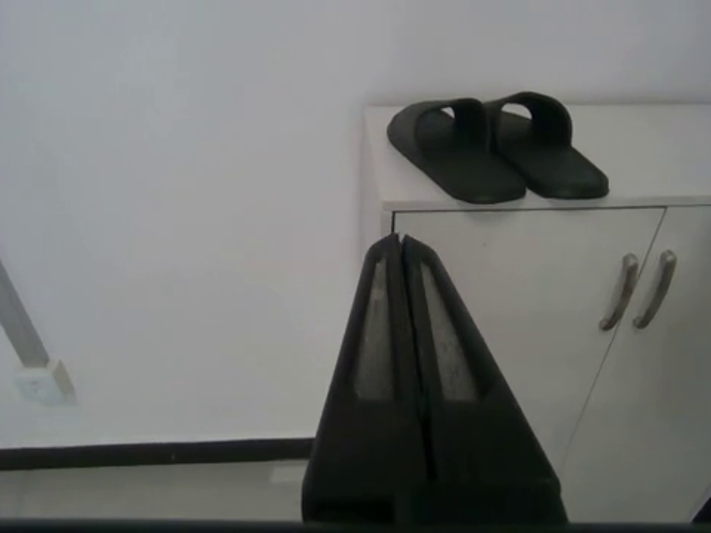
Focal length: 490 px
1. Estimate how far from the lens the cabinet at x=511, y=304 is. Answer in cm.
44.8
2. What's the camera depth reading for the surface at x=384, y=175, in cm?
41.6
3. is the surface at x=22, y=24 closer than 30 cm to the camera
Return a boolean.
False
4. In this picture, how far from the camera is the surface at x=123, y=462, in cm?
93.8
